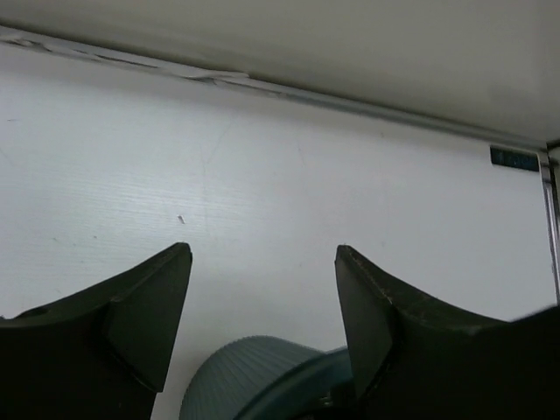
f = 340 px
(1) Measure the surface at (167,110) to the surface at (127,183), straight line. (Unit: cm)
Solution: In the real scene, the surface at (167,110) and the surface at (127,183) are separated by 9.8 centimetres, point to point.
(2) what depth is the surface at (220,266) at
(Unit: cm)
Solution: The surface at (220,266) is at a depth of 38.7 centimetres.
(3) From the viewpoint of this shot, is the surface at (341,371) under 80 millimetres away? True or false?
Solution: False.
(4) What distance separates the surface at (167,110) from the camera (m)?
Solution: Measured from the camera, the surface at (167,110) is 0.400 metres away.
